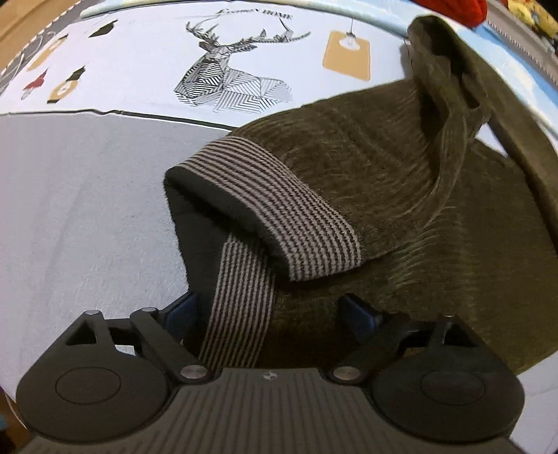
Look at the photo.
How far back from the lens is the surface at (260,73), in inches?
Approximately 10 in.
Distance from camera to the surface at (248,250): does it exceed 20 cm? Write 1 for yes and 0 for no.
0
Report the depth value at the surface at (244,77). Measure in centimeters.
Its depth is about 26 cm.
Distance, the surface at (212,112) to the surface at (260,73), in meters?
Somewhere around 0.08 m.
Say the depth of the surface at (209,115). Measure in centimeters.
It's 24 cm away.
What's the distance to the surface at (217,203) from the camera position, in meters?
The surface at (217,203) sits about 0.14 m away.
